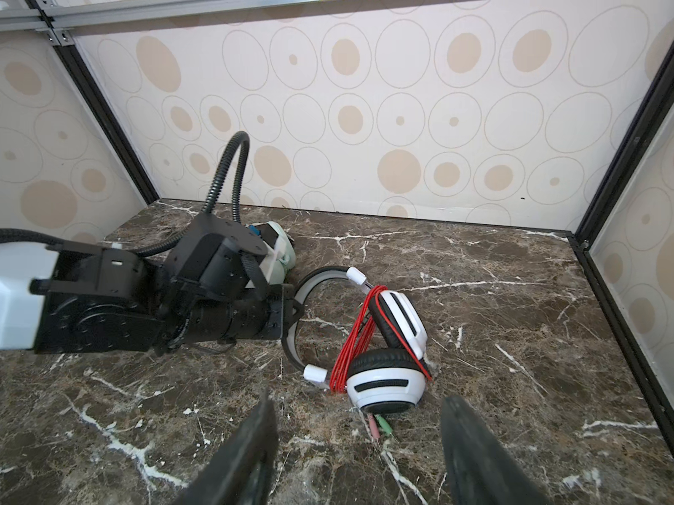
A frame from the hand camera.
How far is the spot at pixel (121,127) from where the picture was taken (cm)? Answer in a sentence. The camera sees the spot at pixel (121,127) at a depth of 82.6 centimetres.
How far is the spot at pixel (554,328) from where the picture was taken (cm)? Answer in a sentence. From the viewpoint of this photo, the spot at pixel (554,328) is 42.6 centimetres away.
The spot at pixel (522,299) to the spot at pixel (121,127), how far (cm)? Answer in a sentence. The vector from the spot at pixel (522,299) to the spot at pixel (121,127) has a length of 105.6 centimetres.
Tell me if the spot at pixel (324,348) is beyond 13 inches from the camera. yes
